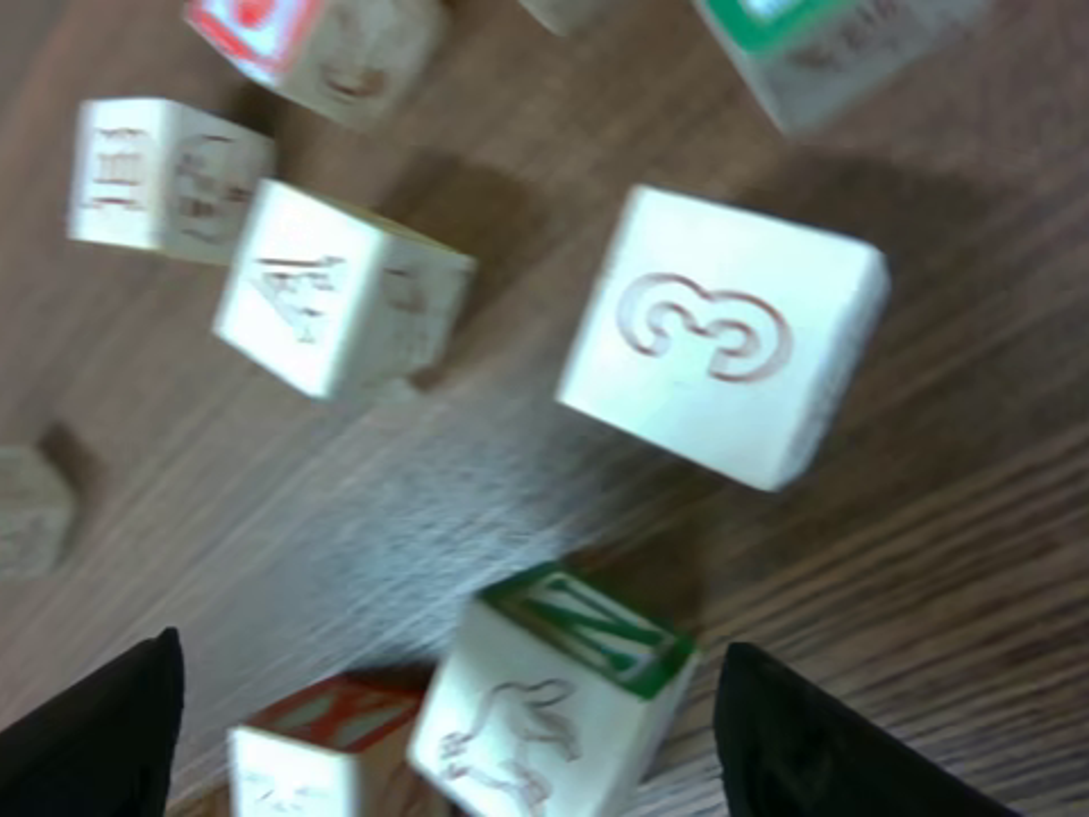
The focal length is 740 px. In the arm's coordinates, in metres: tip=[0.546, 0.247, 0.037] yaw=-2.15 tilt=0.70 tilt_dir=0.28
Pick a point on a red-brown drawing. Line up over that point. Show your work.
Red-brown drawing: pixel (731, 316)
Spot straight below the gripper: (519, 637)
Error right in the picture ≈ 0.031 m
Error up in the picture ≈ 0.045 m
Picture right, in the arm's axes = (cos(yaw), sin(yaw)) = (cos(-2.15), sin(-2.15)) = (-0.547, -0.837)
Picture up, in the arm's axes = (-sin(yaw), cos(yaw)) = (0.837, -0.547)
Move = error right * picture right + error up * picture up = 0.031 * (-0.547, -0.837) + 0.045 * (0.837, -0.547) = (0.021, -0.051) m
New position = tip + move = (0.546, 0.247) + (0.021, -0.051) = (0.567, 0.196) m
Distance to move = sqrt(0.021^2 + (-0.051)^2) = 0.055 m
Lined up before the move (within 0.02 m)? 0.055 >= 0.02, so no
